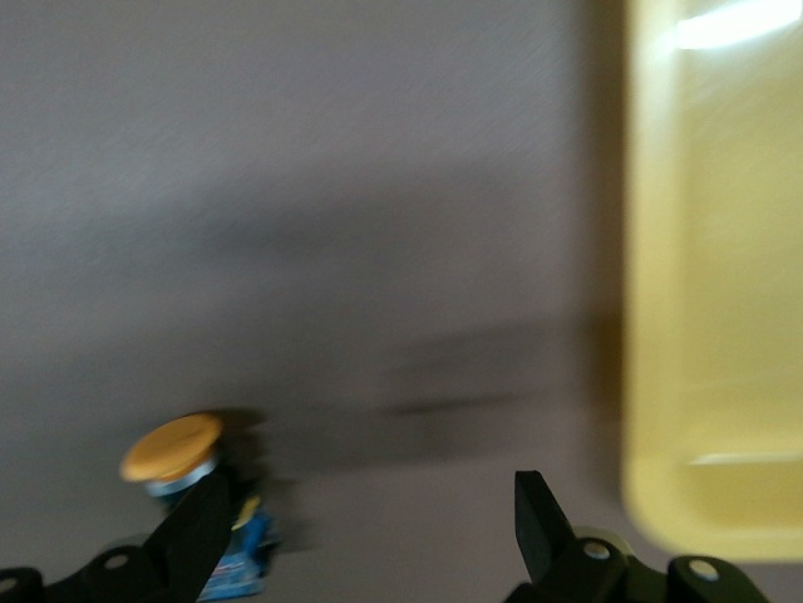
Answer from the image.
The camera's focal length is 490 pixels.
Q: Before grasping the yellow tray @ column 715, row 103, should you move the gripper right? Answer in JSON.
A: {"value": true}
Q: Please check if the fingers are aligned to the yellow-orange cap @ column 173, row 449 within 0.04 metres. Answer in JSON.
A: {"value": false}
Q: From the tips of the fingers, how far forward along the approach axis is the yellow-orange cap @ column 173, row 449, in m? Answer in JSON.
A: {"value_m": 0.036}
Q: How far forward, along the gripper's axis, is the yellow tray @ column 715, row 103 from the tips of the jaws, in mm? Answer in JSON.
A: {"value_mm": 12}
